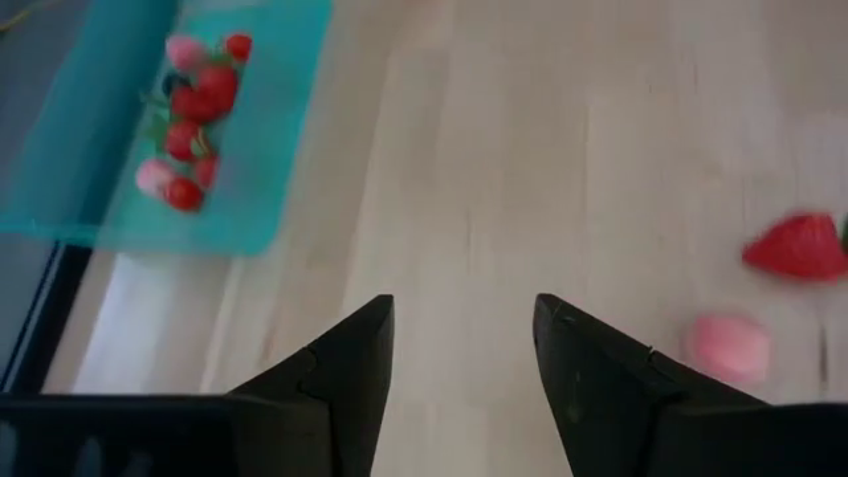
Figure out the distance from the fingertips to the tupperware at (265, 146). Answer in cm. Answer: Approximately 22.2 centimeters.
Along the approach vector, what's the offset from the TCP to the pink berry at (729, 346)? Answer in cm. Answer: Approximately 4.9 centimeters.
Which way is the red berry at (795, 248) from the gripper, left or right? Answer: The answer is right.
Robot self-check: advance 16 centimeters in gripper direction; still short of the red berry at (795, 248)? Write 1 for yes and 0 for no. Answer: 0
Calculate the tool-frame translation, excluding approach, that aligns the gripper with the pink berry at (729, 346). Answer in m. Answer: Move 0.110 meters right and 0.041 meters down.
